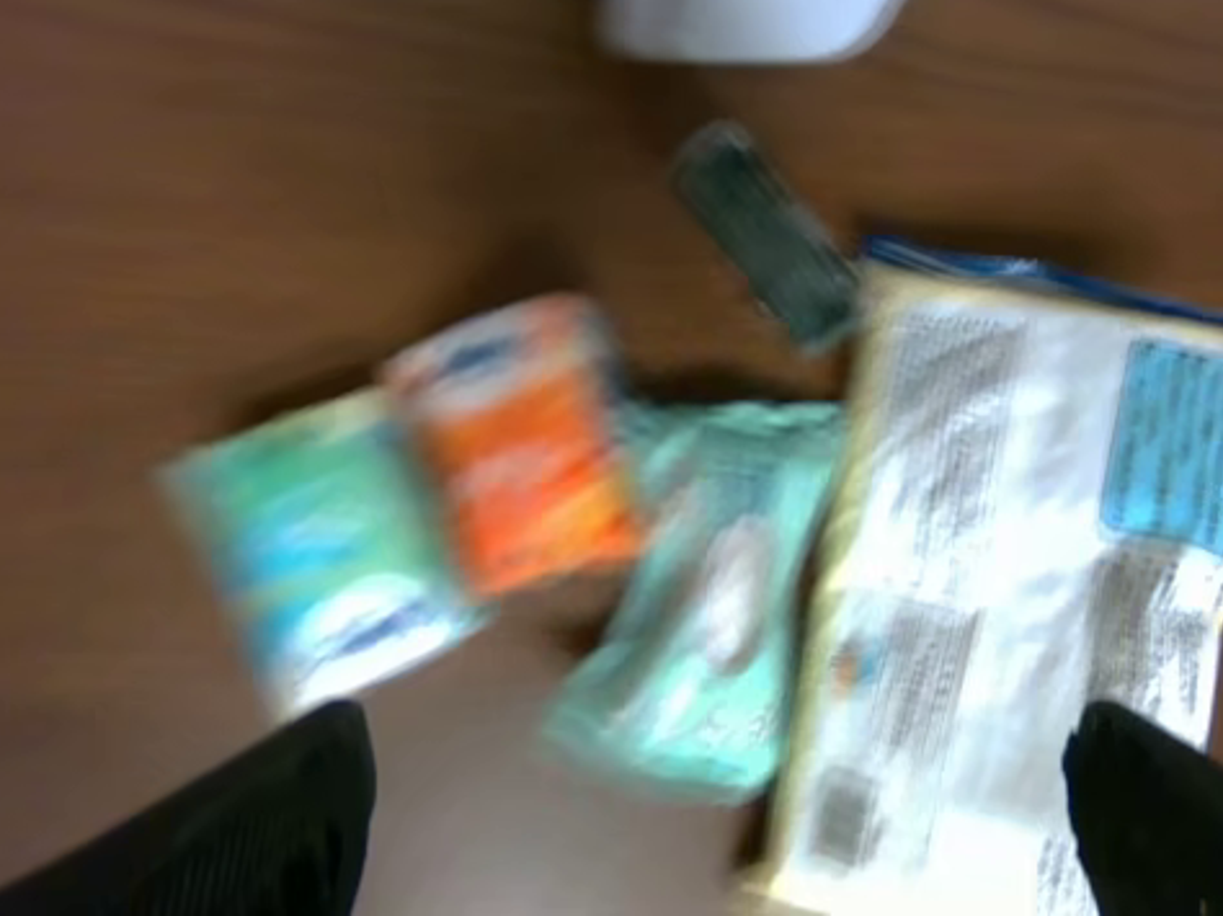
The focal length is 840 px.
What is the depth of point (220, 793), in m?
0.070
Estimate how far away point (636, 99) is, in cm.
27.5
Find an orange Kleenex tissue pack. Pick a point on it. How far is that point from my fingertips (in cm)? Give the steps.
Where the fingertips would meet: at (704, 750), depth ≈ 9.5 cm
Orange Kleenex tissue pack: at (496, 385), depth ≈ 22.7 cm
Forward = object depth - fingertip depth = 22.7 - 9.5 = 13.2 cm
Right of the fingertips ≈ -5.8 cm
Down from the fingertips ≈ -5.2 cm
Straight-line distance = sqrt(forward^2 + right^2 + down^2) = sqrt(13.2^2 + (-5.8)^2 + (-5.2)^2) = 15.3 cm
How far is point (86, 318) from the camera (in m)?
0.233
